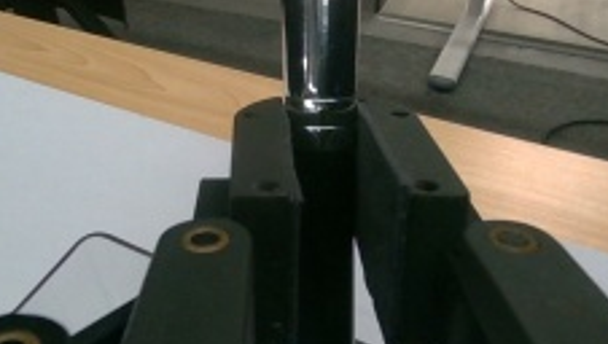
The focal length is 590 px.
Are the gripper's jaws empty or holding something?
Holding something
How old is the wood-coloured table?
The photo can't show how old the table is.
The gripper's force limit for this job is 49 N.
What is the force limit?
The force limit is 49 N.
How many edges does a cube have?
A cube has 12 edges.
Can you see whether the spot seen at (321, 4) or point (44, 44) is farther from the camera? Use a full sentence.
Of the spot seen at (321, 4) and point (44, 44), the one with the larger depth is point (44, 44).
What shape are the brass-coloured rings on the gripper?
Round
